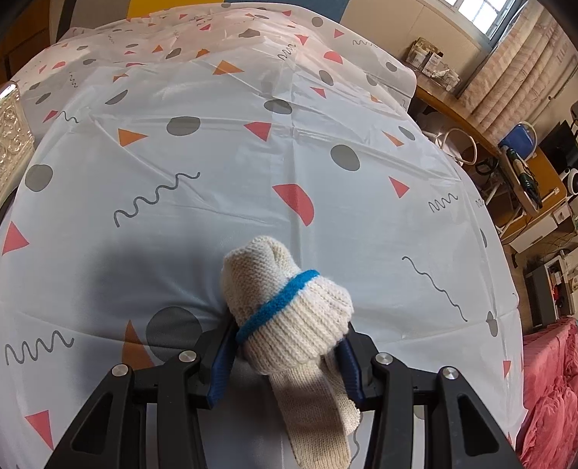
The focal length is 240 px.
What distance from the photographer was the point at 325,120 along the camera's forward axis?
0.24m

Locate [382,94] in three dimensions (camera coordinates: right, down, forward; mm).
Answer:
(178, -273, 368)

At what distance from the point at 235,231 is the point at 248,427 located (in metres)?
0.11

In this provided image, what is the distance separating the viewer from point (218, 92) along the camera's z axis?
20.9 cm

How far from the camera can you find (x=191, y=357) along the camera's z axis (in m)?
0.07

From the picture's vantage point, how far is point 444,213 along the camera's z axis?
222mm

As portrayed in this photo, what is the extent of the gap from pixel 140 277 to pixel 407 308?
0.17 m

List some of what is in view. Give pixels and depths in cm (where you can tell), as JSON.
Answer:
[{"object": "tablecloth", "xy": [214, 174], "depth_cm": 16.0}, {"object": "pink cloth", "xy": [554, 396]}, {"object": "rolled knit glove", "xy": [291, 316], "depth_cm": 8.0}]

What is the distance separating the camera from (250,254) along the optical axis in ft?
0.29

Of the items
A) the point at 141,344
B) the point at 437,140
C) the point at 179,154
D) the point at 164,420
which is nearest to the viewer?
the point at 164,420

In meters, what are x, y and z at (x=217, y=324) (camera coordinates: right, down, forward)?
(-0.037, 0.046, 0.112)

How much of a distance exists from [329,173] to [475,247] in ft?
0.66

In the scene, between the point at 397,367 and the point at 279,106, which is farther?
the point at 279,106

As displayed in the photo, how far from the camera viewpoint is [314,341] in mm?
79

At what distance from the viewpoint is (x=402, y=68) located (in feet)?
1.43

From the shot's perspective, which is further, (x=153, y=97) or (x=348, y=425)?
(x=153, y=97)

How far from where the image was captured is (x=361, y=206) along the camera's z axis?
7.29 inches
